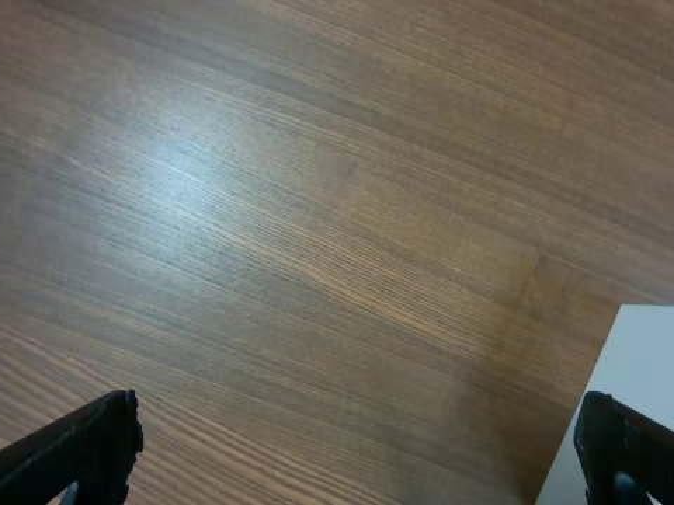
Please compare the spot at pixel (87, 181) and the spot at pixel (2, 486) and say which is nearer to the camera.
=> The spot at pixel (2, 486) is nearer.
The spot at pixel (14, 185) is how far from the camera? Give it in cm.
=> Its depth is about 35.4 centimeters.
So how far is the spot at pixel (2, 486) from the spot at pixel (239, 198)? Give it in cm.
=> The distance is about 30.4 centimeters.
What distance is the spot at pixel (239, 198) from the camera at? Give it in cm.
=> 35.7 centimeters.
Camera distance of the spot at pixel (193, 35)? Give it in cm.
=> I'd say 36.9 centimeters.
How far is the spot at pixel (372, 201) from where the picture was taken? Give it in cm.
=> I'd estimate 35.9 centimeters.
